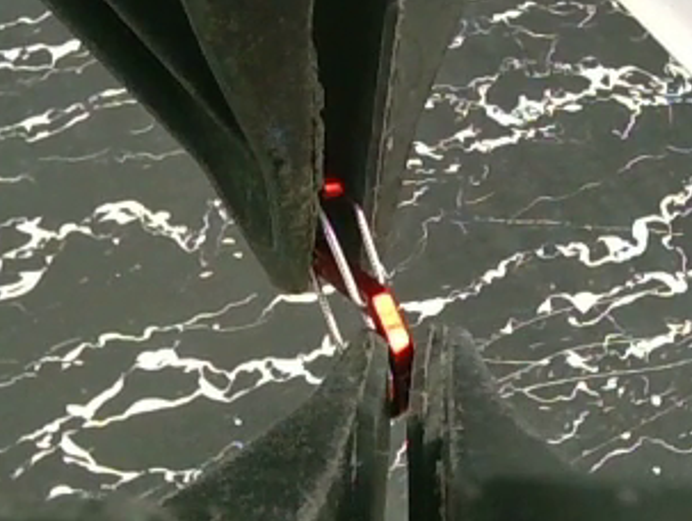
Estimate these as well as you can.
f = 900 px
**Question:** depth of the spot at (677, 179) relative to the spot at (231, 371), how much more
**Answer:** Just about 161 mm.

